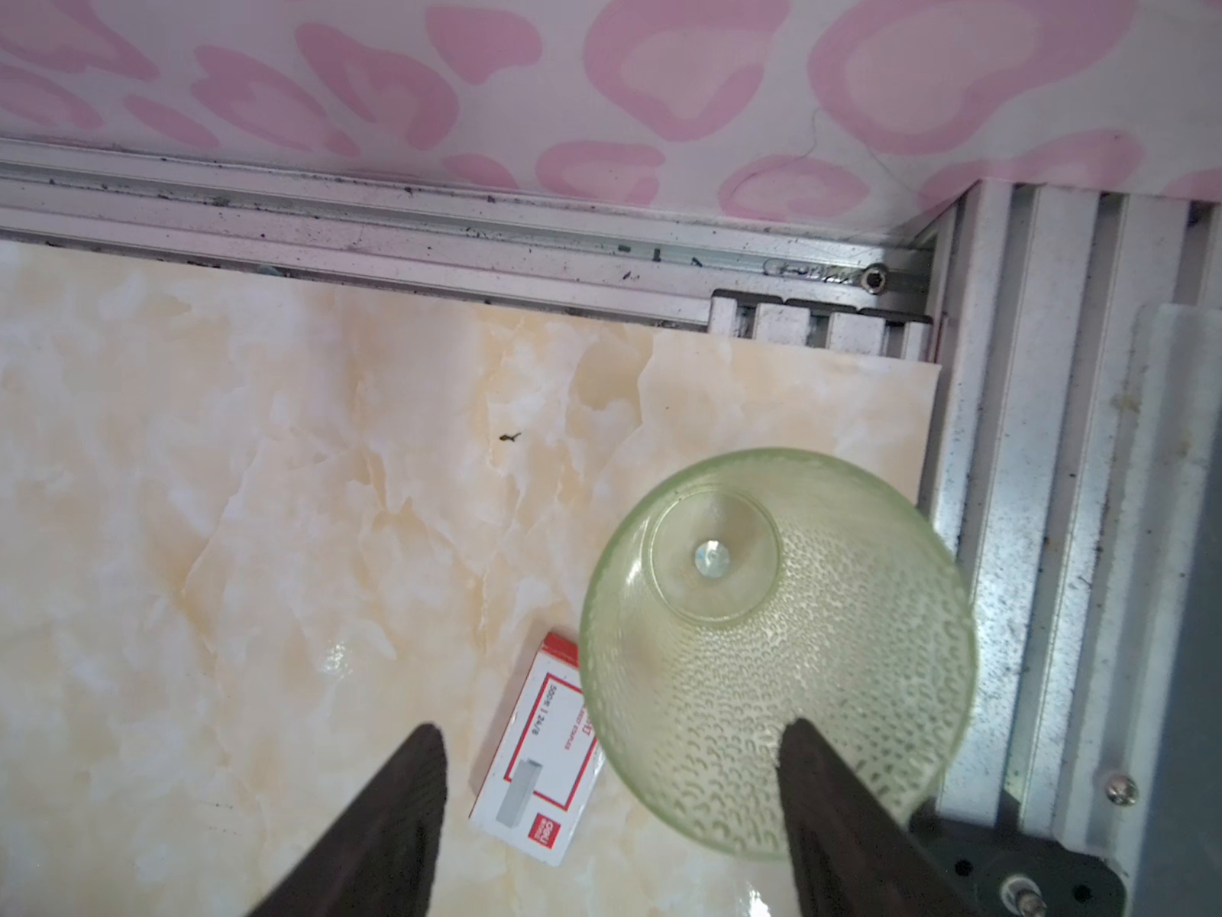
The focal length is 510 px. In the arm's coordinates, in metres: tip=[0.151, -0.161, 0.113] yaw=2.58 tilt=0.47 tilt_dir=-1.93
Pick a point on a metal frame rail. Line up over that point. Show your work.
Metal frame rail: pixel (1028, 555)
Going straight down, the gripper lands at: (614, 721)
Offset right in the picture ≈ 0.146 m
Offset up in the picture ≈ 0.018 m
Picture right, in the arm's axes = (cos(yaw), sin(yaw)) = (cos(2.58), sin(2.58)) = (-0.846, 0.533)
Picture up, in the arm's axes = (-sin(yaw), cos(yaw)) = (-0.533, -0.846)
Move = offset right * picture right + offset up * picture up = 0.146 * (-0.846, 0.533) + 0.018 * (-0.533, -0.846) = (-0.133, 0.063) m
New position = tip + move = (0.151, -0.161) + (-0.133, 0.063) = (0.018, -0.098) m
Distance to move = sqrt((-0.133)^2 + 0.063^2) = 0.147 m
Lined up already (within 0.02 m)? 0.147 >= 0.02, so no
